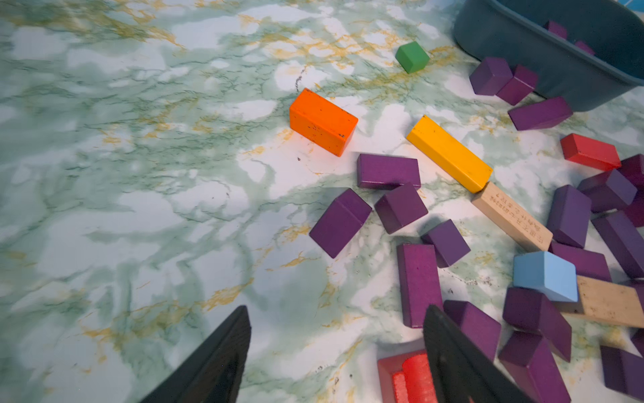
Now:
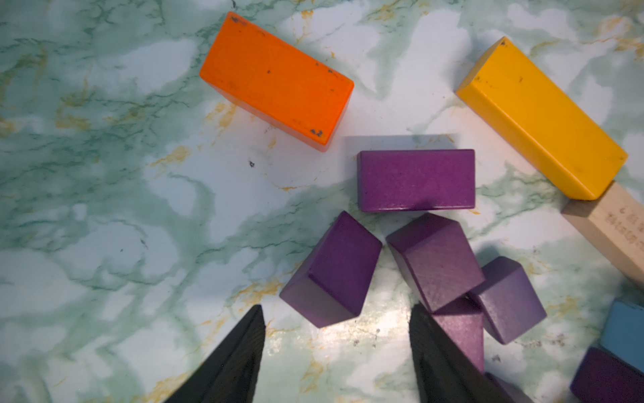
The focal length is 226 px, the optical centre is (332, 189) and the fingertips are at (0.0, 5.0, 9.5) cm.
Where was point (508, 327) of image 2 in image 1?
[449, 255]
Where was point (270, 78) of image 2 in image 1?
[321, 112]
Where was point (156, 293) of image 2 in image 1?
[229, 226]
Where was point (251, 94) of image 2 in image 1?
[312, 117]
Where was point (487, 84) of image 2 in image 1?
[419, 131]
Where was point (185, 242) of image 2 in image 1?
[253, 197]
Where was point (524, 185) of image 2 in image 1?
[448, 185]
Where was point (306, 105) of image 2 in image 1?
[337, 124]
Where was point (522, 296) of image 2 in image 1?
[454, 236]
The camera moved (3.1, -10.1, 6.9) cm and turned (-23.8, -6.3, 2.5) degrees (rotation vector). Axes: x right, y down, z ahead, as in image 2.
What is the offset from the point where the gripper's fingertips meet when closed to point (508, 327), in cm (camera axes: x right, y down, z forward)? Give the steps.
Same point in image 1: (449, 255)
Lens distortion: small
Corrected for the turn = (449, 255) rotated by (23.8, 6.3, -2.5) degrees = (480, 154)
Disparity in y = 154 − 327 = -173 px
Pixels from centre = 154 − 189 = -35 px
Depth = (focal length × move down − pixels from centre × move ahead) ÷ disparity = (226 × (-10.1) − (-35) × 6.9) ÷ (-173) = (-2282.6 − (-241.5)) ÷ (-173) = -2041.1 ÷ (-173) = 11.8 cm
Right of the camera ≈ 9.2 cm
Down from the camera ≈ 6.8 cm
Offset = (right, down, depth) − fingertips = (9.2, 6.8, 11.8) − (0.0, 5.0, 9.5) = (9.2, 1.8, 2.3) cm
Would closing now pinch that exact spot? no
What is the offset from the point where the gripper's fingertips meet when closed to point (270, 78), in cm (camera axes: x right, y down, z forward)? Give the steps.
Same point in image 1: (321, 112)
Lens distortion: small, but non-square pixels can throw off triangulation
Depth by eye ≈ 9.4 cm
Right of the camera ≈ -2.6 cm
Down from the camera ≈ -4.3 cm
Offset = (right, down, depth) − fingertips = (-2.6, -4.3, 9.4) − (0.0, 5.0, 9.5) = (-2.6, -9.3, -0.1) cm
Would closing now pinch that exact spot? no
